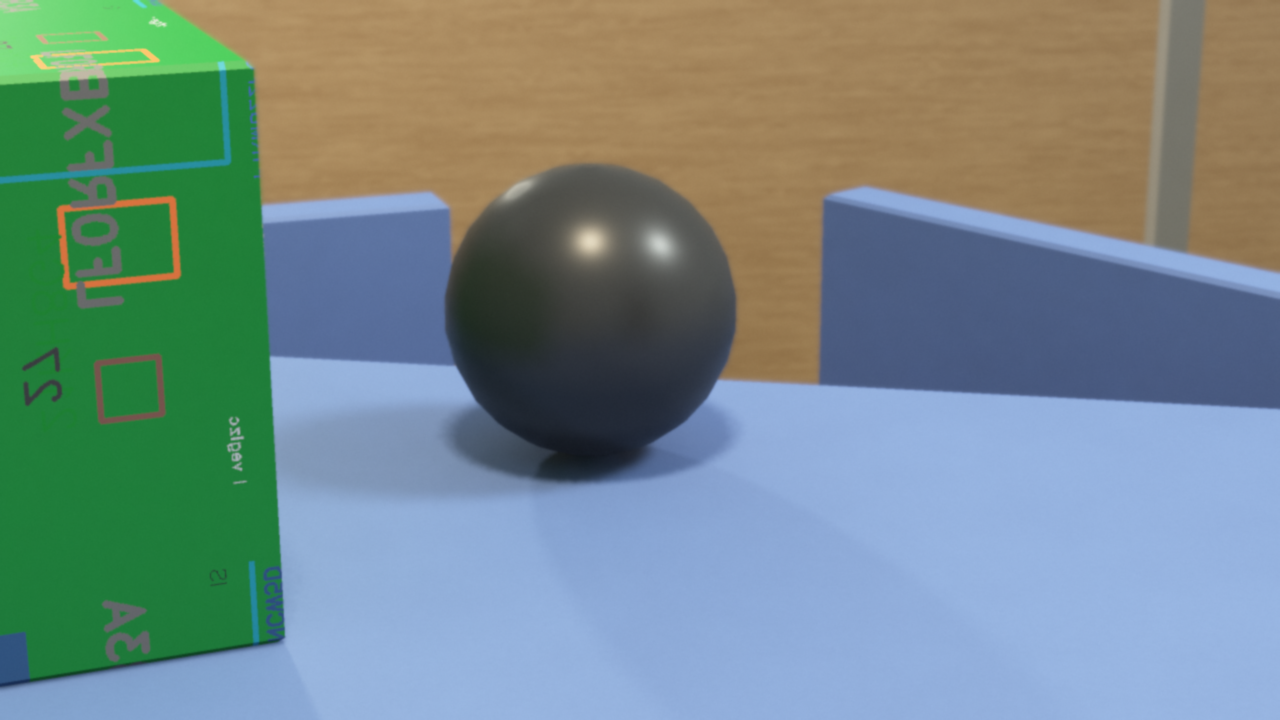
Work out which of pixel 984,6 and the ball at 590,309 is closer to the camera.
the ball at 590,309
Can you tell how far pixel 406,333 is from the camera? A rough figure will do.
approximately 49 cm
Does the camera see pixel 880,209 from a shorter distance than pixel 913,565? Answer yes or no.
no
Give me the range from the camera to pixel 619,277. A rough figure will do.
approximately 30 cm
Compute the depth of pixel 531,160 in camera coordinates. A rough figure will do.
approximately 433 cm
Camera distance of pixel 557,258? A rough figure will do.
approximately 30 cm
What is the distance between the ball at 590,309 and pixel 531,160, measured point to point? A rough figure will do.
approximately 406 cm
